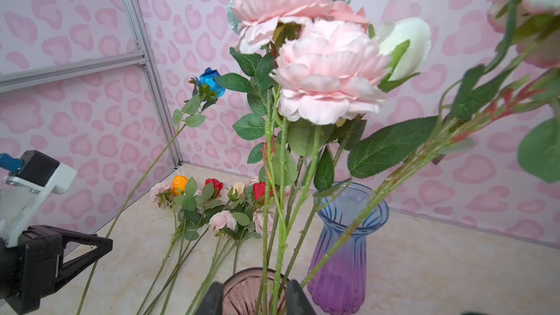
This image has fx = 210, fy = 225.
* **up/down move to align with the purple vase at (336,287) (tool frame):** down 23.3 cm
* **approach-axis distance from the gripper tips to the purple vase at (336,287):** 17.2 cm
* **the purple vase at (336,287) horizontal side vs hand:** right
